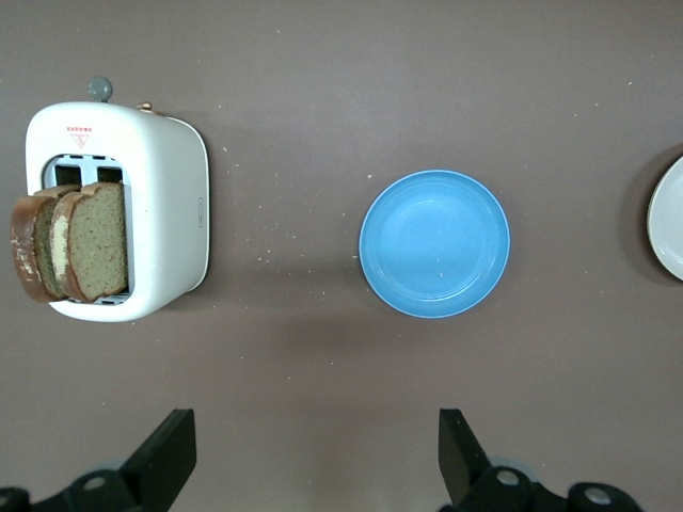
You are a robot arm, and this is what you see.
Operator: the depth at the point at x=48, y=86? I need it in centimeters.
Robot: approximately 53.4 centimeters
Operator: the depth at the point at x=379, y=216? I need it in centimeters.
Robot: approximately 55.1 centimeters
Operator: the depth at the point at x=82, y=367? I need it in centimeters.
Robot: approximately 61.4 centimeters
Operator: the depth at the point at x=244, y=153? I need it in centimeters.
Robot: approximately 54.8 centimeters
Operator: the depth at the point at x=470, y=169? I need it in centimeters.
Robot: approximately 54.8 centimeters
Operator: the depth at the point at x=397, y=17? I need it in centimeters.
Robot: approximately 51.2 centimeters
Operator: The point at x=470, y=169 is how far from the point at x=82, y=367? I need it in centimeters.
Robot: approximately 62.9 centimeters
